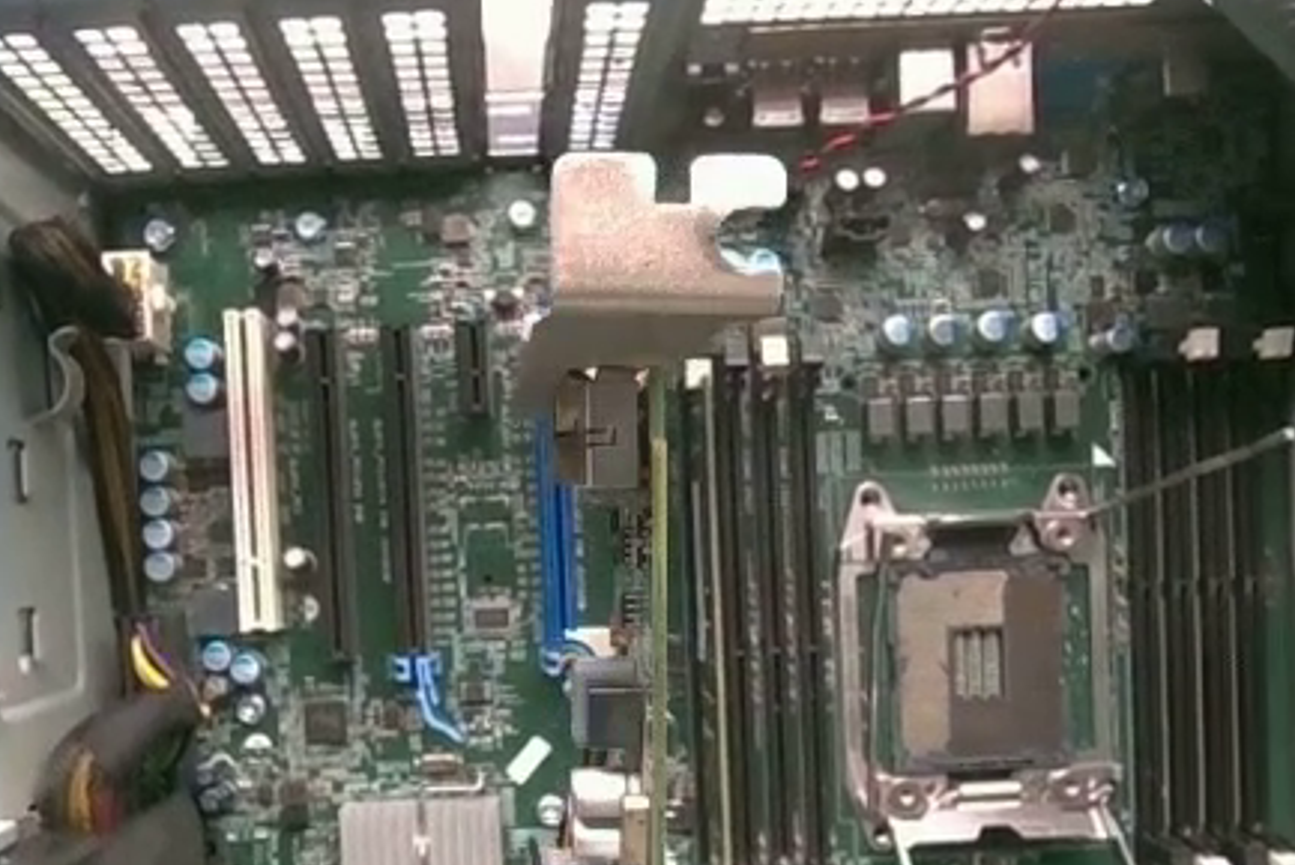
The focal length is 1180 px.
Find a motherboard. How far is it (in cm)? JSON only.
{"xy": [970, 746], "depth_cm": 32.8}
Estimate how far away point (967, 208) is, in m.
0.325
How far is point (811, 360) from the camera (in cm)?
30.8
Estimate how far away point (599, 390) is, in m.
0.133
